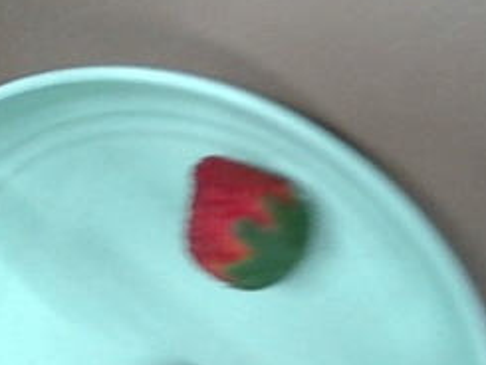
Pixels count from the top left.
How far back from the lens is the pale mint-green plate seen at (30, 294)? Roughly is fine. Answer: The camera is 24 cm from the pale mint-green plate seen at (30, 294).
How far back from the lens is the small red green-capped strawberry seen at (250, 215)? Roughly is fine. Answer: The camera is 18 cm from the small red green-capped strawberry seen at (250, 215).
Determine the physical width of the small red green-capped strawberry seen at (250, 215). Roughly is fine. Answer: It measures about 3 cm.
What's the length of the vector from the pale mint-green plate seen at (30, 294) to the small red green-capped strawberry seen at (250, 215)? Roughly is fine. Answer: It's about 9 cm.
